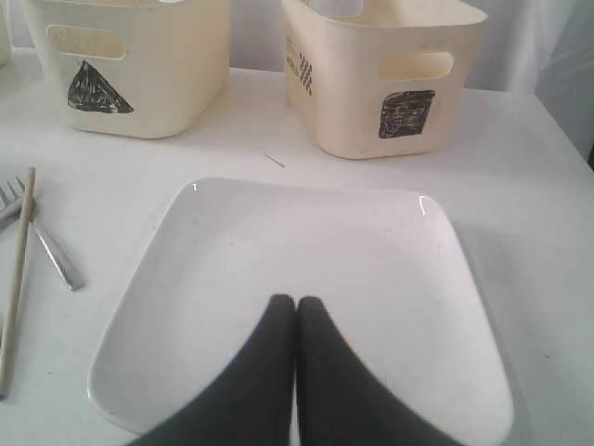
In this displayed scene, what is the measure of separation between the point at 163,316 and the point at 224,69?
42.8cm

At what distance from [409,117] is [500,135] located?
0.547 feet

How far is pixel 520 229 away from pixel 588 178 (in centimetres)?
14.4

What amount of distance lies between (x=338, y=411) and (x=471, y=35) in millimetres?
436

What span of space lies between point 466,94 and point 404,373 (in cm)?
49.6

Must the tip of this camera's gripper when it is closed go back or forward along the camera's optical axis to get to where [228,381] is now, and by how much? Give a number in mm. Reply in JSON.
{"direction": "back", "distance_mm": 44}

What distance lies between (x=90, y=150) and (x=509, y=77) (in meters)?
0.669

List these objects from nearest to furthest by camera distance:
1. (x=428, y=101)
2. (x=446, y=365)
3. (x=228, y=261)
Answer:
(x=446, y=365) → (x=228, y=261) → (x=428, y=101)

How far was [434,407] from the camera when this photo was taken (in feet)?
0.922

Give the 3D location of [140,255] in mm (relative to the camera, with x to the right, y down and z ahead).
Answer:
(-129, 42, 383)

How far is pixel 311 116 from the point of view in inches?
21.02

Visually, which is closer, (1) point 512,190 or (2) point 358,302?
(2) point 358,302

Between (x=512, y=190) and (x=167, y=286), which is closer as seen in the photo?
(x=167, y=286)

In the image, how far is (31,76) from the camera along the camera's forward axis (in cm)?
68.5

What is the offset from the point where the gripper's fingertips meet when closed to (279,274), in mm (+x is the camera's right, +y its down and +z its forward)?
(-12, 24, 247)

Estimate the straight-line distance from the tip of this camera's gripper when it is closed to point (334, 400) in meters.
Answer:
0.050

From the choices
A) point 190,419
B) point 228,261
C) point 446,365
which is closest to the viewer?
point 190,419

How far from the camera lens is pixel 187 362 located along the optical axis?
0.301 m

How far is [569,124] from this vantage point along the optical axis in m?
0.793

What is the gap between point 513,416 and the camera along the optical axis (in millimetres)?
265

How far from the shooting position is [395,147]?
1.670 ft

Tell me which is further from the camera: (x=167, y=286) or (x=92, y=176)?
(x=92, y=176)

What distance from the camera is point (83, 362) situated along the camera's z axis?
0.989 feet

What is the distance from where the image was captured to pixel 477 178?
19.43 inches

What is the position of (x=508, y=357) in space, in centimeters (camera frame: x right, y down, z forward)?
(14.4, 10.3, 31.3)

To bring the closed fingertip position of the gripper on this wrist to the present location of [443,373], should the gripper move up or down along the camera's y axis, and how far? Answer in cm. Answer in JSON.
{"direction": "down", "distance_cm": 7.7}

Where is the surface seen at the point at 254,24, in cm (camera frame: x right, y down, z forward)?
(-6.8, -29.8, 75.8)
